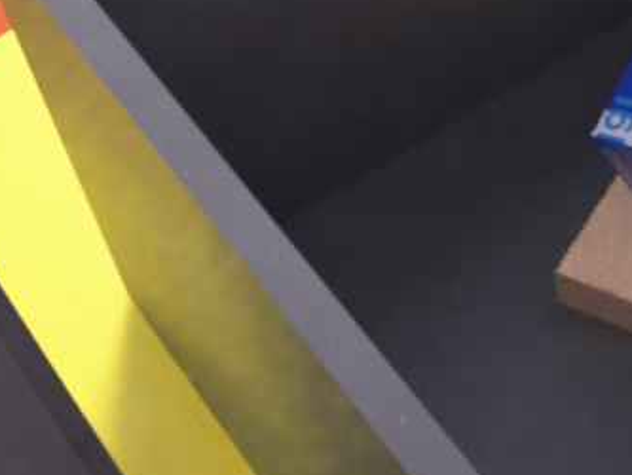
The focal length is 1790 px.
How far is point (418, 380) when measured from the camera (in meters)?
0.674

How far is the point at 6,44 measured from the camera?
0.825 meters

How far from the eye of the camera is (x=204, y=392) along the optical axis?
2.199 feet

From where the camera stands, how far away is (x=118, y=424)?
2.260 feet

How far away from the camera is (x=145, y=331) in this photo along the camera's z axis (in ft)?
2.341

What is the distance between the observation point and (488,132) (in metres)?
0.742

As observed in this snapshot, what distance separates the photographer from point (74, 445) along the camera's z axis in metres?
0.574

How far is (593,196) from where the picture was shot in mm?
712
